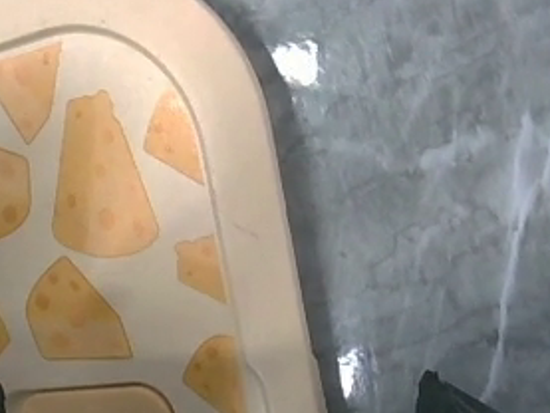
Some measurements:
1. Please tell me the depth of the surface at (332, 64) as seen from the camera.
Roughly 15 centimeters
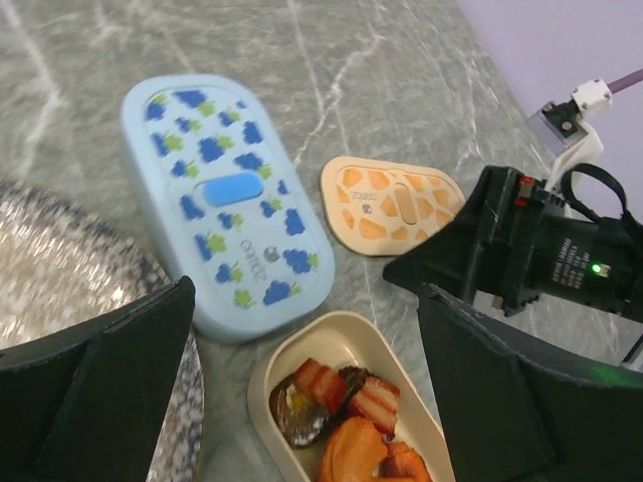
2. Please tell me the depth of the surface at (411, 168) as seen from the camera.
Roughly 43 centimeters
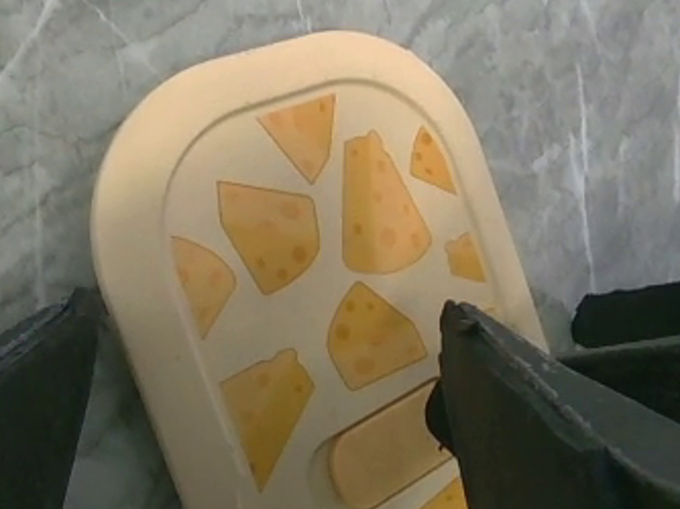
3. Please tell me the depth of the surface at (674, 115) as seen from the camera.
Roughly 26 centimeters
